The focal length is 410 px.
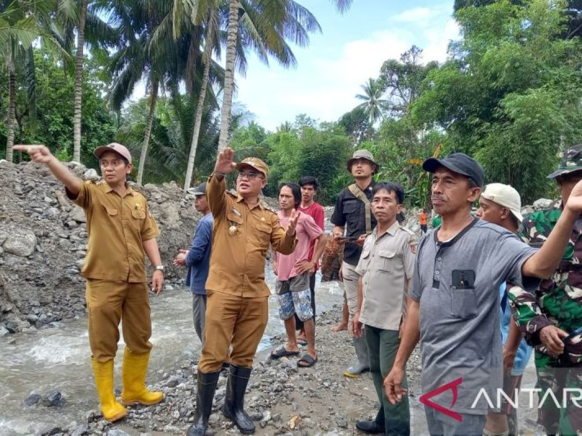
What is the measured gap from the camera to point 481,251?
1855mm

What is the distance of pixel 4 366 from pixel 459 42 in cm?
1977

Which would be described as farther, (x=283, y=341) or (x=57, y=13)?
(x=57, y=13)

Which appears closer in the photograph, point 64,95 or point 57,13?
point 57,13

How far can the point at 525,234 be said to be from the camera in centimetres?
244

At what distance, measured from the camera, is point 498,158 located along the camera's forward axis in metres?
15.6

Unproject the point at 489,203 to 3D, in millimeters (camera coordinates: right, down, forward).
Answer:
(1314, -96, 2712)

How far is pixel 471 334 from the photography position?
1.83m

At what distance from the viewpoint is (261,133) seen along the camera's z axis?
48.2m

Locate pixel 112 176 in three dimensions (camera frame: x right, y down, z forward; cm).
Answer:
(-147, -34, 342)

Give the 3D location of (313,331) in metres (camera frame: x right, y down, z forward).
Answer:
(0.26, 1.26, 4.56)

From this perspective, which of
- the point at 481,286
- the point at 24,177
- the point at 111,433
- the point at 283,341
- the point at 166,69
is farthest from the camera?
the point at 166,69

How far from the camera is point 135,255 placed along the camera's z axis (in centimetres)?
348

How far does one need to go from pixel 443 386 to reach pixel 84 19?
17.6 meters

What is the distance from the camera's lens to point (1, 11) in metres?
13.5

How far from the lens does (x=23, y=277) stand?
7383mm

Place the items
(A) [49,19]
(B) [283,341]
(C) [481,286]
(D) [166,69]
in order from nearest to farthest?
(C) [481,286], (B) [283,341], (A) [49,19], (D) [166,69]

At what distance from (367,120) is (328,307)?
138ft

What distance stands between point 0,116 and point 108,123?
4.75m

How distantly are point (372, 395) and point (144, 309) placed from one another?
224 centimetres

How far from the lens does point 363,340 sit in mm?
4187

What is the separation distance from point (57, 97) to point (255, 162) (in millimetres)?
20973

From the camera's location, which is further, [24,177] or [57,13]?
[57,13]
